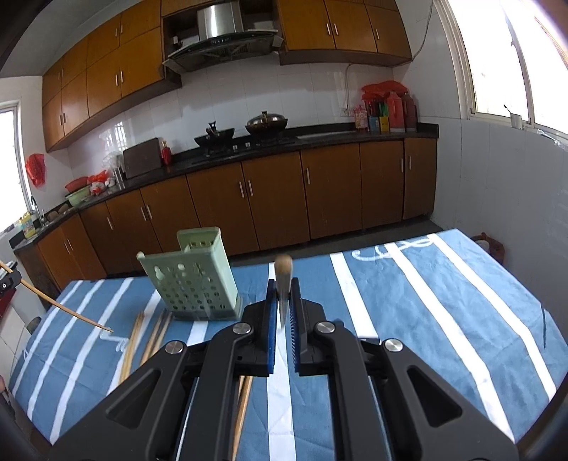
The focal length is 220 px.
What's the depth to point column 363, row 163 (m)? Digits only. 1.39
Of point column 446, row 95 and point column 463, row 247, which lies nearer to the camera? point column 463, row 247
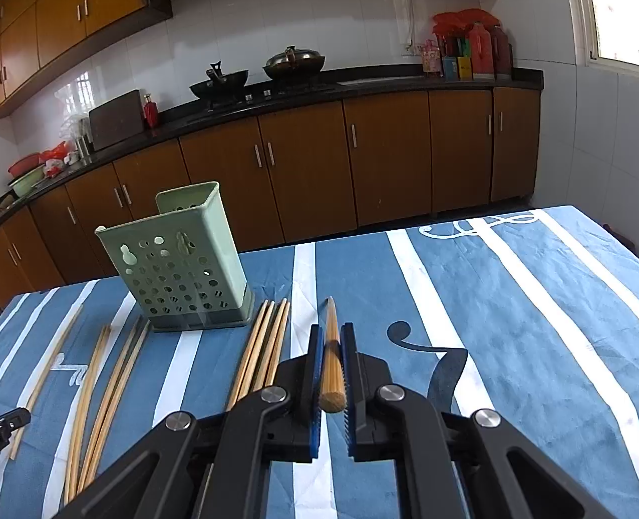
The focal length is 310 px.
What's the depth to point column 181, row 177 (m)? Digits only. 1.31
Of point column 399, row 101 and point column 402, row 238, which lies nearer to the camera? point column 402, row 238
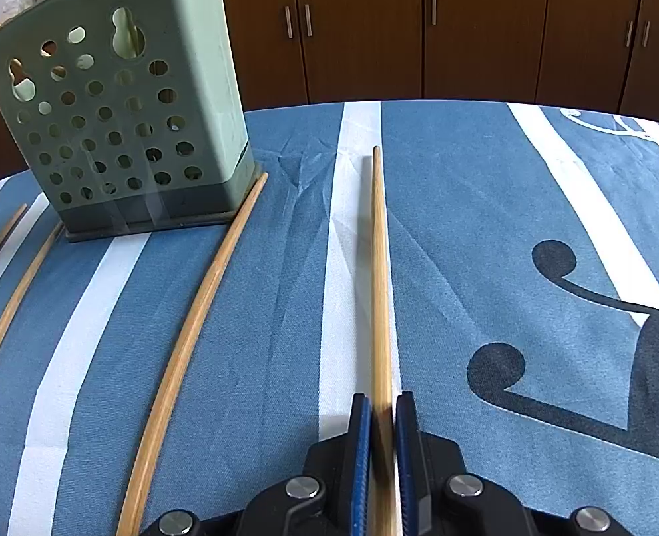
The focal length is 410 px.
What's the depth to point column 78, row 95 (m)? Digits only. 0.16
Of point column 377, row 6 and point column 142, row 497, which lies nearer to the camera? point column 142, row 497
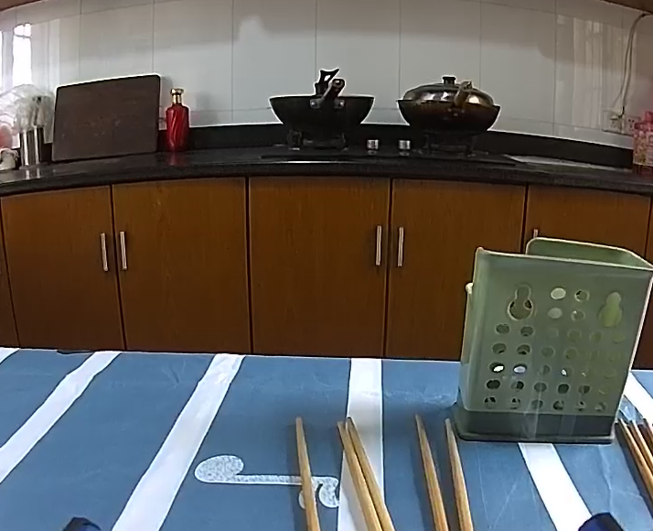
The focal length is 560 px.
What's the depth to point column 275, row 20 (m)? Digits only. 1.90
